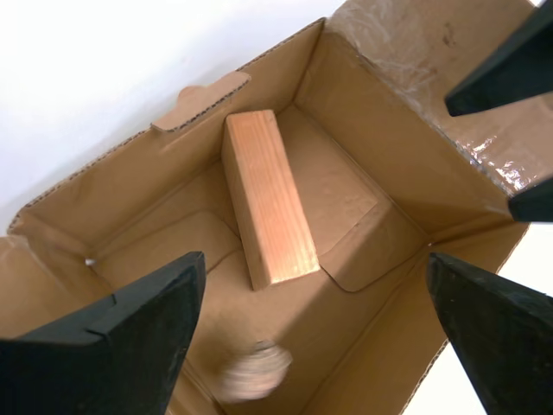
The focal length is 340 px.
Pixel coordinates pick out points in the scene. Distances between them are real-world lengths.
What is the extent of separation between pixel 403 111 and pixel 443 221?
0.110 m

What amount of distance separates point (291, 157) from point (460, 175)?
0.467 feet

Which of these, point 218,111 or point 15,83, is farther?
point 15,83

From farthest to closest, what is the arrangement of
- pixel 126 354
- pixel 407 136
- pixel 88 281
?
1. pixel 407 136
2. pixel 88 281
3. pixel 126 354

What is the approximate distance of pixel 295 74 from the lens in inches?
10.97

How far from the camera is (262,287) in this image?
23.7 centimetres

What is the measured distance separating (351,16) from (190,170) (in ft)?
0.541

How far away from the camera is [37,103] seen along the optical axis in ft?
0.939

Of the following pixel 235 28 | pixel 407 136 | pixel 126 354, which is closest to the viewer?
pixel 126 354

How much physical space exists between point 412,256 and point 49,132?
0.334 metres

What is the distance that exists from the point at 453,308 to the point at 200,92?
0.167m

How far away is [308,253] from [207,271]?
3.62 inches

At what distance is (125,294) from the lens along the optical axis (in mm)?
74

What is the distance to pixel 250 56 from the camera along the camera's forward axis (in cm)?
34.3

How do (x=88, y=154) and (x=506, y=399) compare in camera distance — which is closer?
(x=506, y=399)

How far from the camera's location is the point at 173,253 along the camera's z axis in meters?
0.268

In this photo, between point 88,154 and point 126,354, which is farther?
point 88,154

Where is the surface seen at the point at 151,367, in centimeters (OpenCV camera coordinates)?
(-2.9, 3.4, 7.3)

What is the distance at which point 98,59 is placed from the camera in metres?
0.309

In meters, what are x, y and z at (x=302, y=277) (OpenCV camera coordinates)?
(0.016, 0.055, 0.285)

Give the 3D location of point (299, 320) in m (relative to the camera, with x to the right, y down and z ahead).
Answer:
(0.013, 0.087, 0.274)

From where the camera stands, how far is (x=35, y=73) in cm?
29.4

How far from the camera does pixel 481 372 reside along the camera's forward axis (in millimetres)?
80
